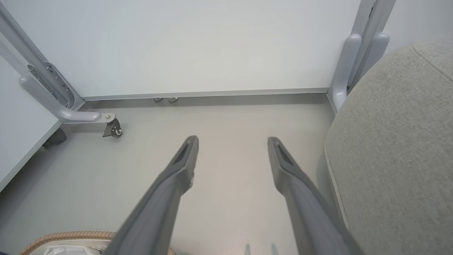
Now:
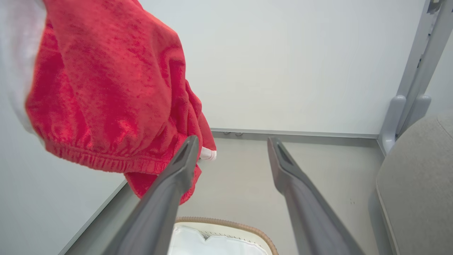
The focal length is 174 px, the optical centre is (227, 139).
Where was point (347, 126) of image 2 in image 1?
[294, 79]
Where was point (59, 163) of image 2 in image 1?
out of view
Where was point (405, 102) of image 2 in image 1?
[360, 43]
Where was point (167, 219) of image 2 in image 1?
on the gripper
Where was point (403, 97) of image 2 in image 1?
[358, 37]
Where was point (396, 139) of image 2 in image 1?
[348, 92]
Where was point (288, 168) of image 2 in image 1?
on the gripper
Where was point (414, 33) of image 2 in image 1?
out of view
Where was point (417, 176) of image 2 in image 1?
[385, 140]
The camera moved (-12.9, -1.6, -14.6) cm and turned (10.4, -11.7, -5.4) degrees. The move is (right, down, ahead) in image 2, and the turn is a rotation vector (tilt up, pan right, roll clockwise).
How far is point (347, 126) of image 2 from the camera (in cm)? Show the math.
Same point in image 1: (294, 79)
Lens distortion: small
Corrected for the turn = (294, 79) rotated by (-10.4, 11.7, 5.4) degrees = (339, 117)
Shift in y = 117 - 126 = -9 px, too small to triangulate
Depth ≈ 66.0 cm
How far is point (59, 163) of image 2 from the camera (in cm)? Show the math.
Same point in image 1: out of view, so can't triangulate
Depth ≈ 48.5 cm
